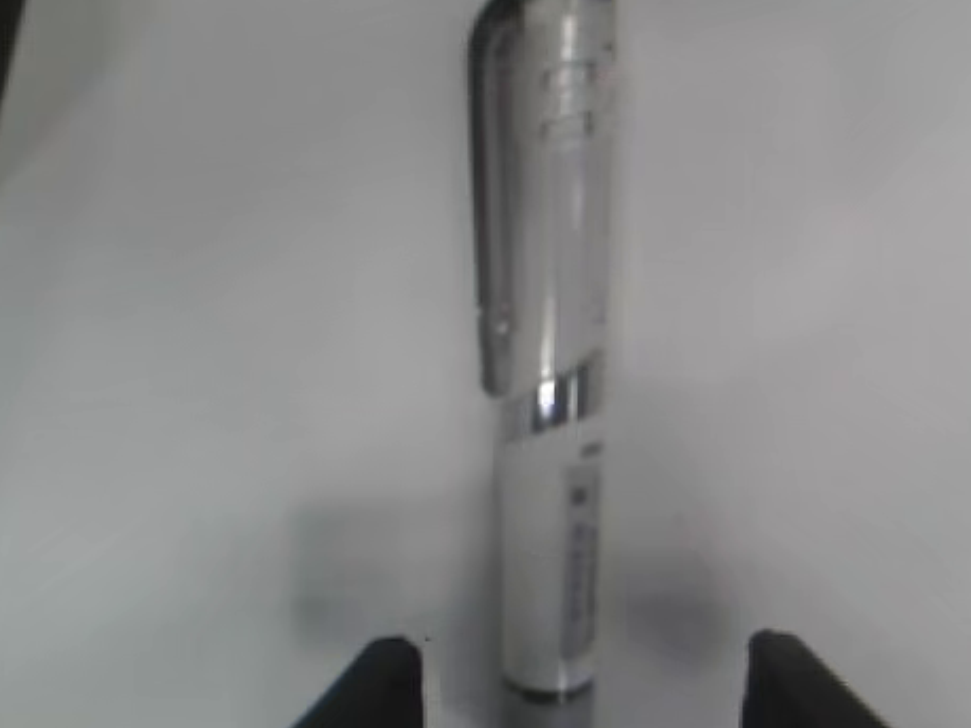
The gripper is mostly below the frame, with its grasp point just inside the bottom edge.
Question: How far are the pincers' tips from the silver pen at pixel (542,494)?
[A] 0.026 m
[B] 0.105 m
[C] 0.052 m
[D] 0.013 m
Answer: A

